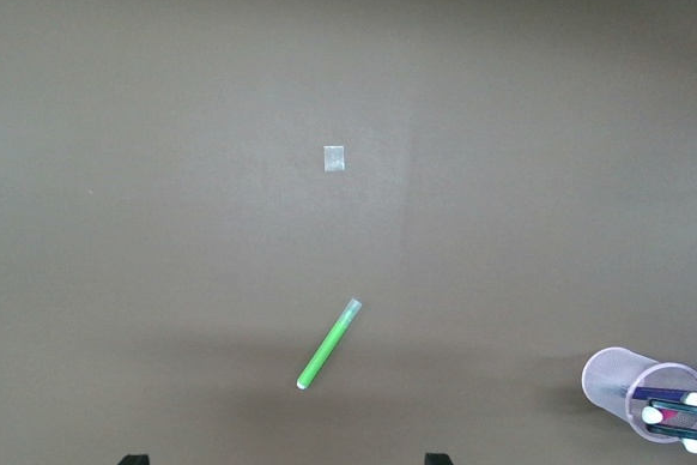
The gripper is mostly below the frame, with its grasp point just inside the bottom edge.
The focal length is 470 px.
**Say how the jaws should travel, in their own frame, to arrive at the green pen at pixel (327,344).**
Right: 0.9 in / down: 1.7 in / forward: 16.1 in.

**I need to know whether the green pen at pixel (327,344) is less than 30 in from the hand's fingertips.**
Yes.

